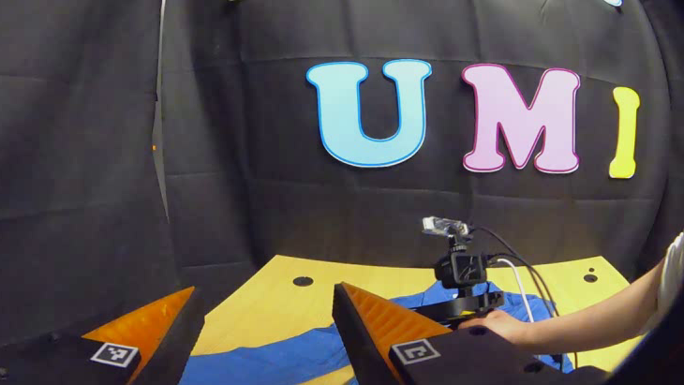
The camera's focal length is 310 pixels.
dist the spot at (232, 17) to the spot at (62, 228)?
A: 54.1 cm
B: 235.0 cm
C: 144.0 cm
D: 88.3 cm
D

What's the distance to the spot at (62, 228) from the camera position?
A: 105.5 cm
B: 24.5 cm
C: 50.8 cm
C

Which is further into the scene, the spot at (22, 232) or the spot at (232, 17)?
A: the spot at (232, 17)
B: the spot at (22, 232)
A

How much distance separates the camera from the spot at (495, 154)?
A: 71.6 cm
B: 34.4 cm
A

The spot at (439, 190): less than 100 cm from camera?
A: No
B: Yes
B

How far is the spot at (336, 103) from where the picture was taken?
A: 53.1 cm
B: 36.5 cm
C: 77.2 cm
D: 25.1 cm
C

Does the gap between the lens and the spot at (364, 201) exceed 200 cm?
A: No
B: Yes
A

